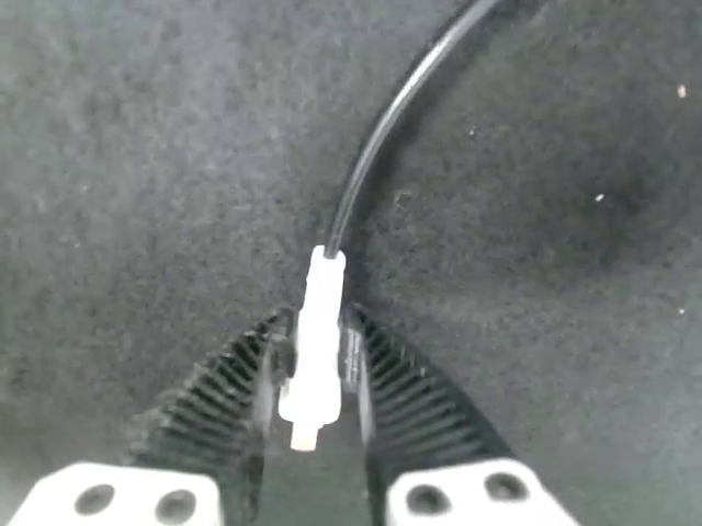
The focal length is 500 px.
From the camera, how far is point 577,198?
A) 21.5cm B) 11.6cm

B)

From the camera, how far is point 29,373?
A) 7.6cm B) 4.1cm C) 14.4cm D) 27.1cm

C)

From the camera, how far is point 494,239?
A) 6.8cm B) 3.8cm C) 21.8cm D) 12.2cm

D)

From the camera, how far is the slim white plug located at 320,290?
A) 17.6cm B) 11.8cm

B)

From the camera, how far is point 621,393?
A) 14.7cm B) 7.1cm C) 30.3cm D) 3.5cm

A)

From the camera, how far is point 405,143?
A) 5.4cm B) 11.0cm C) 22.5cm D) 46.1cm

B)

